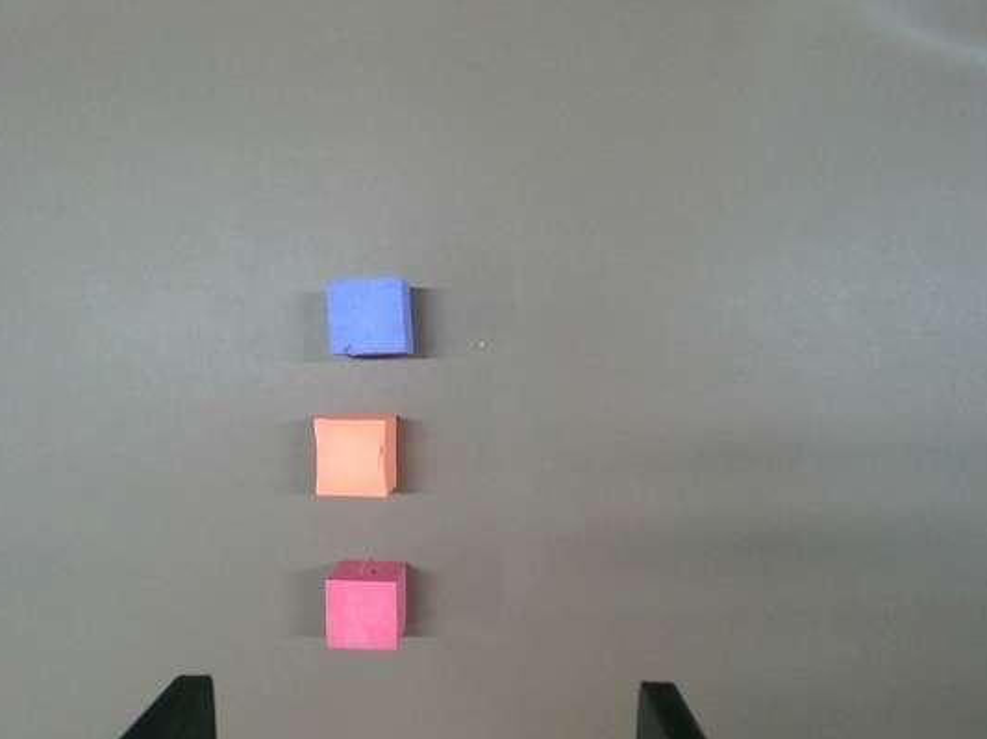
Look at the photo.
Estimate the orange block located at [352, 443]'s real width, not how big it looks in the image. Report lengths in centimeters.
6.3 centimeters
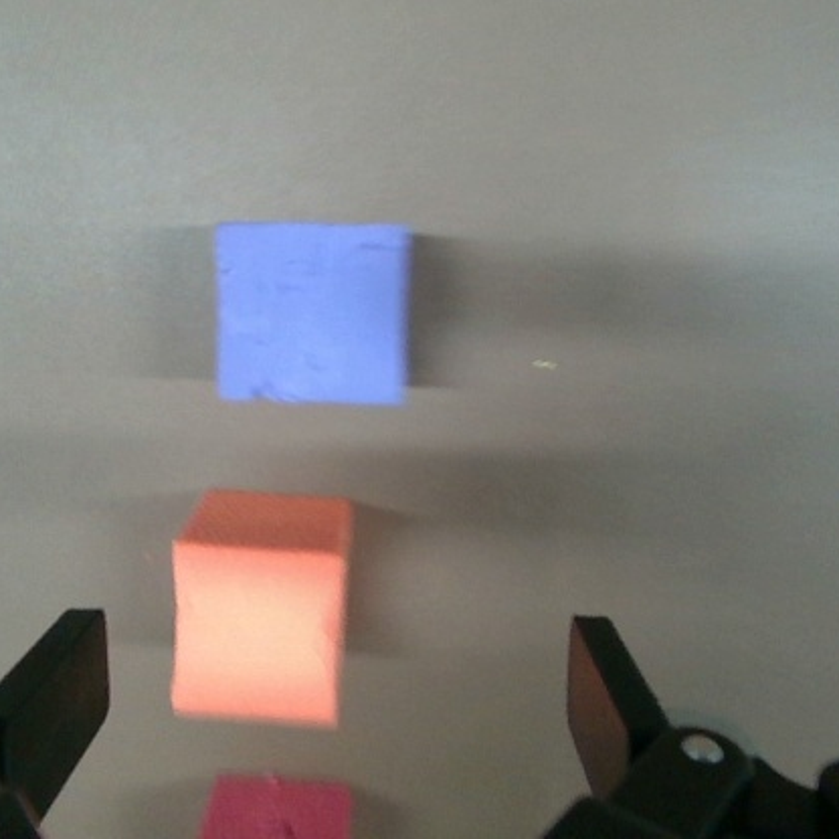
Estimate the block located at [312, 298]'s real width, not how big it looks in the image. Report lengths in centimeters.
6.0 centimeters
